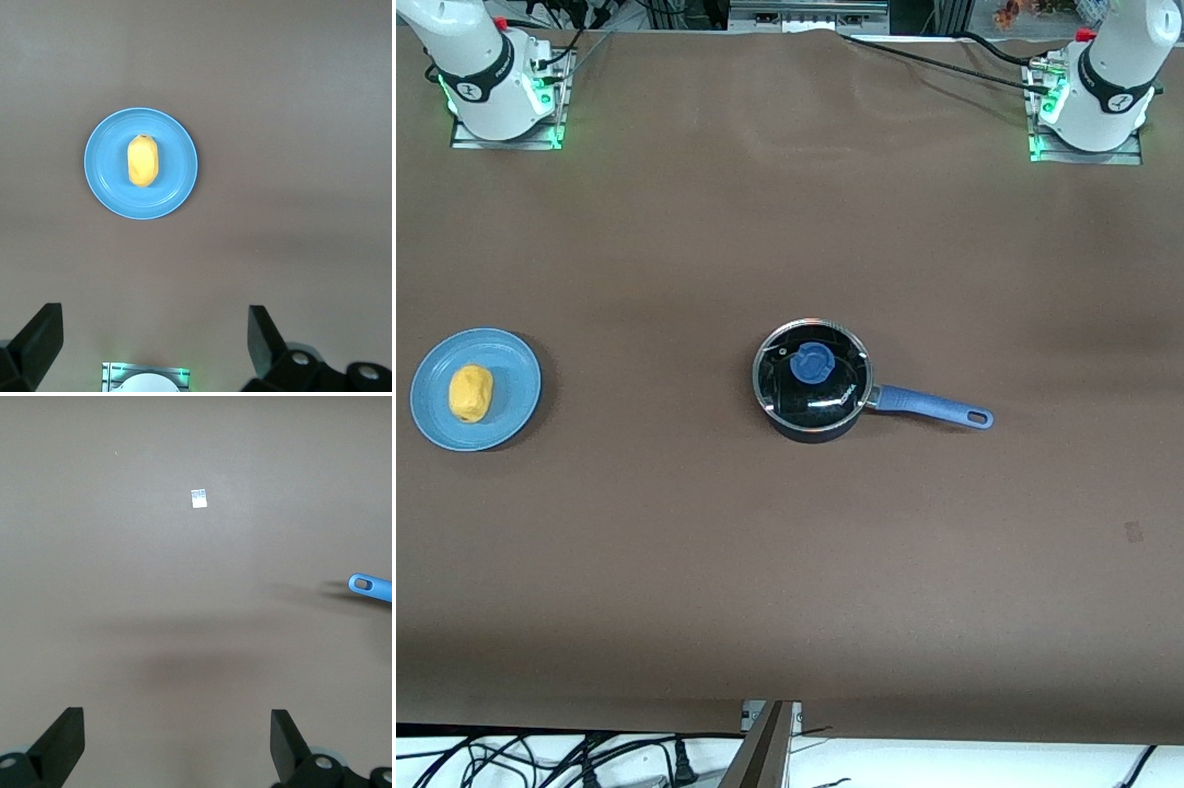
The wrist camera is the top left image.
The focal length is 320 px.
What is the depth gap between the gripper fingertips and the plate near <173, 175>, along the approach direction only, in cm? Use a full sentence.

Depth-wise, along the approach, the plate near <173, 175> lies in front of the fingers by 41.6 centimeters.

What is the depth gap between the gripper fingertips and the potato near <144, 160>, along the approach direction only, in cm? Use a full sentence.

Depth-wise, along the approach, the potato near <144, 160> lies in front of the fingers by 36.5 centimeters.

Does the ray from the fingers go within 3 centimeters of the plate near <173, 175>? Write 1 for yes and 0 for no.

0

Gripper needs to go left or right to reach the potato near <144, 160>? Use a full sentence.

The potato near <144, 160> lies to the gripper's left.

